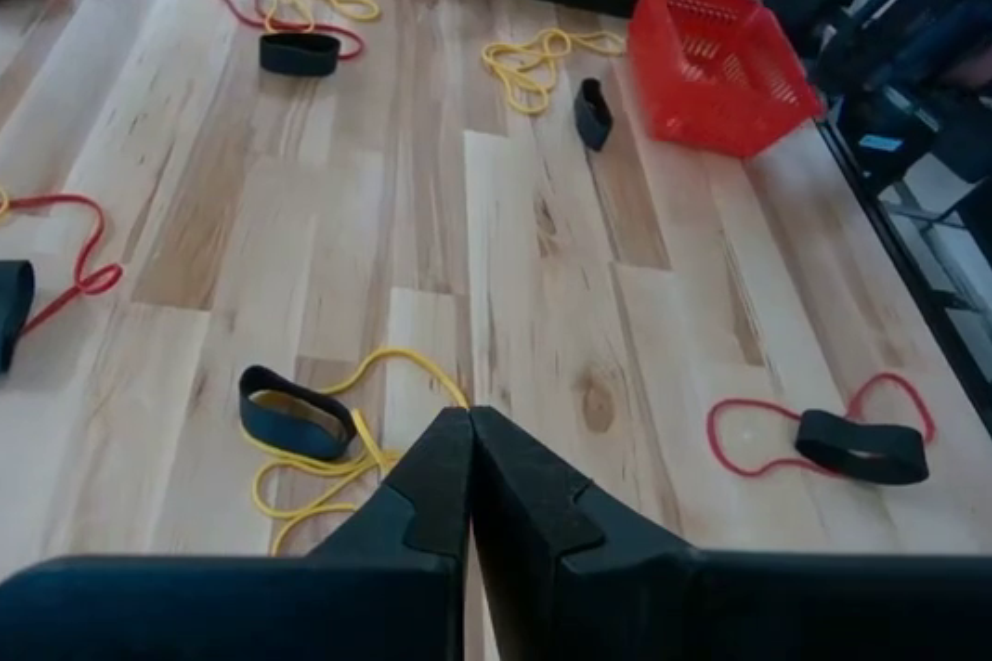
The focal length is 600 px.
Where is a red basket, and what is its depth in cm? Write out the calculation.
Location: (725, 91)
Endpoints: (636, 75), (803, 75)
Size in pixels = 803 - 636 = 167 px
Real size ~ 11.6 cm
Depth = focal length * real size / size in pixels = 600 * 11.6 / 167 = 41.7 cm
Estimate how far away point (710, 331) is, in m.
0.353
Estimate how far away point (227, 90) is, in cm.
38.4
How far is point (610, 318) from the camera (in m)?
0.342
